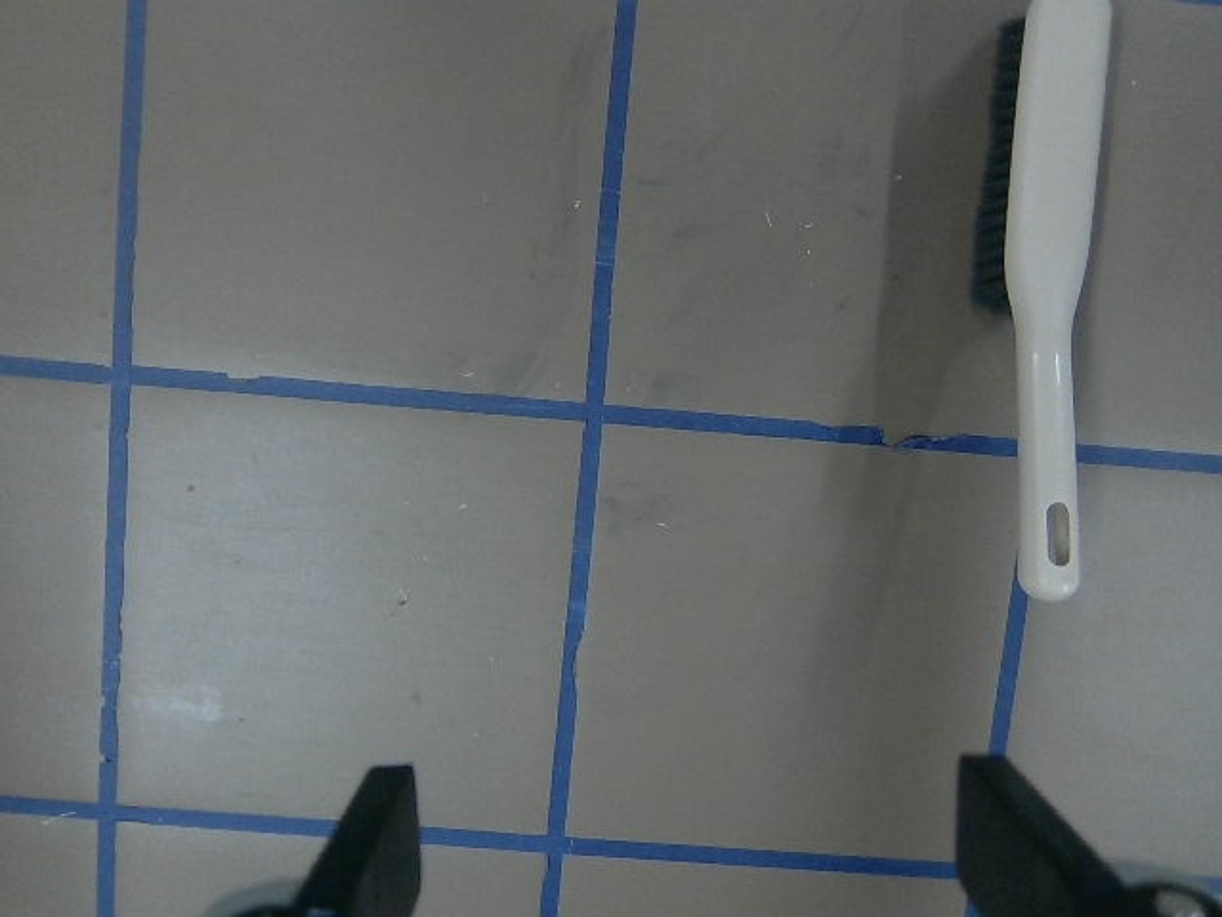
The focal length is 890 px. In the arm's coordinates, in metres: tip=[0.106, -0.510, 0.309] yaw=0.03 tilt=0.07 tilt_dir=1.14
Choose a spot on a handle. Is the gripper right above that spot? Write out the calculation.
Handle: at (1051, 572)
Where the gripper would land: (624, 547)
Error right in the image ≈ 0.181 m
Error up in the image ≈ -0.003 m
Image right, in the arm's axes = (cos(yaw), sin(yaw)) = (cos(0.03), sin(0.03)) = (1.000, 0.030)
Image up, in the arm's axes = (-sin(yaw), cos(yaw)) = (-0.030, 1.000)
Move = error right × image right + error up × image up = 0.181 × (1.000, 0.030) + (-0.003) × (-0.030, 1.000) = (0.181, 0.002) m
Target = tip + move = (0.106, -0.510) + (0.181, 0.002) = (0.287, -0.508) m
Length of the move = √(0.181² + 0.002²) = 0.181 m
Lined up (within 0.02 m)? 0.181 ≥ 0.02, so no
